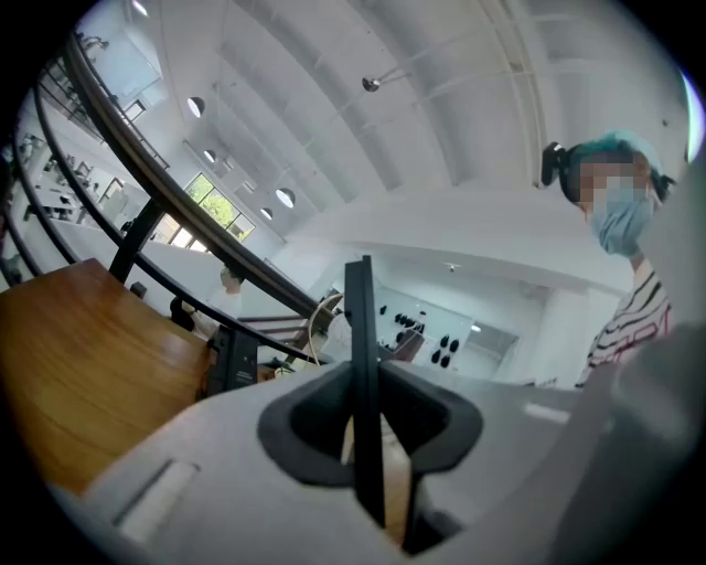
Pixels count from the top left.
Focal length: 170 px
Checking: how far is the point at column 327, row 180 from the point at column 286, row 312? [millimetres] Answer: Roughly 3910 millimetres.
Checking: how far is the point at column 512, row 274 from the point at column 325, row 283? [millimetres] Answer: Roughly 3273 millimetres.
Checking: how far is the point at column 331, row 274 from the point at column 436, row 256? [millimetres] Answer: Roughly 2415 millimetres.
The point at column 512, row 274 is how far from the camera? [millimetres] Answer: Roughly 1281 millimetres.
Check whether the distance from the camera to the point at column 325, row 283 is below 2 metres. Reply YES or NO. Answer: NO.
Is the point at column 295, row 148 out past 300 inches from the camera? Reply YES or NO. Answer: NO.
